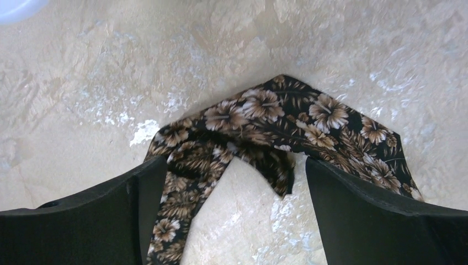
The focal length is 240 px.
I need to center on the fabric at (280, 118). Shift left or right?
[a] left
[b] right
b
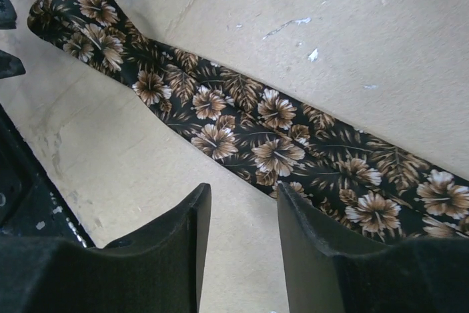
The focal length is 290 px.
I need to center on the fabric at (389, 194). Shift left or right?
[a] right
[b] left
a
